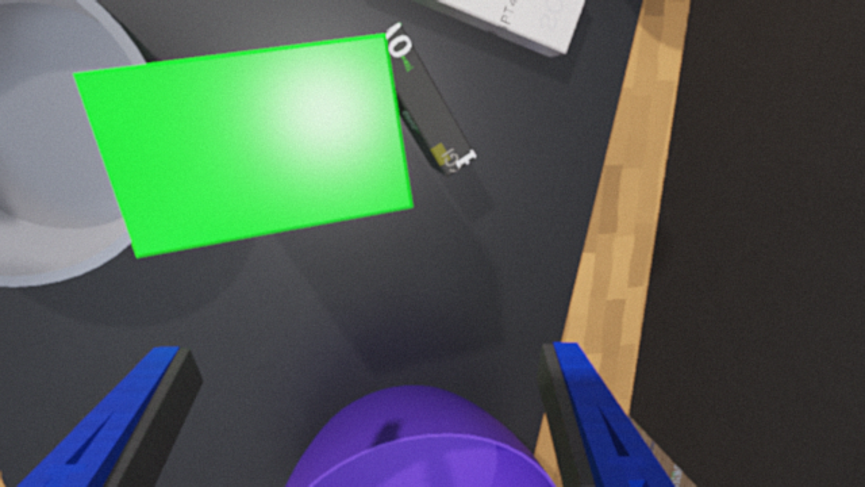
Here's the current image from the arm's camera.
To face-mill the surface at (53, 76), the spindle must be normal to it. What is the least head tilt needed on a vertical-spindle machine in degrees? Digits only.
0
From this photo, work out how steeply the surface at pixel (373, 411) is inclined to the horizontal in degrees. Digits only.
76
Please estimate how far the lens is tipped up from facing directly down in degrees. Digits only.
20
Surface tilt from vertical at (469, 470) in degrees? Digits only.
90
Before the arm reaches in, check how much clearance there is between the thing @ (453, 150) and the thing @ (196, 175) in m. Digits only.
0.004
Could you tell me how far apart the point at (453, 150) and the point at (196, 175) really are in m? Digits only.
0.108
